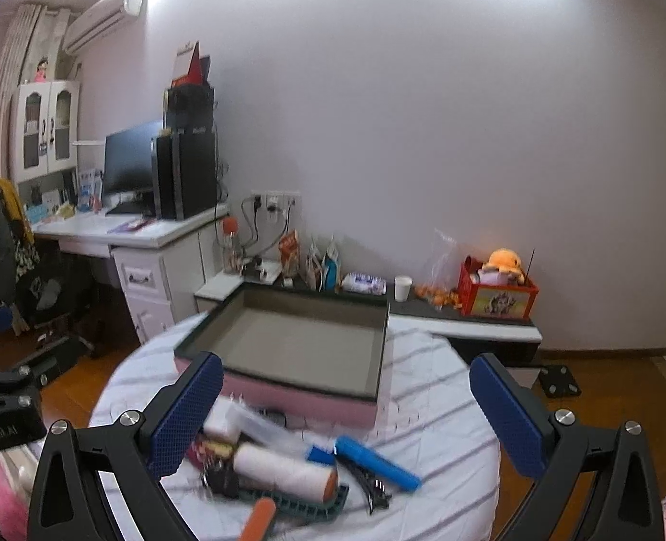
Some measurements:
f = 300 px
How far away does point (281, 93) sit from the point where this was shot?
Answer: About 44.1 in
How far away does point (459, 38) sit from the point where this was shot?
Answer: About 34.2 in
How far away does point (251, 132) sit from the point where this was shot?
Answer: About 47.9 in
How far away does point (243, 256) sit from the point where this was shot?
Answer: About 54.2 in
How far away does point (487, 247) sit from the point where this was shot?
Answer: About 46.3 in
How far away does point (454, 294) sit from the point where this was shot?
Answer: About 48.6 in
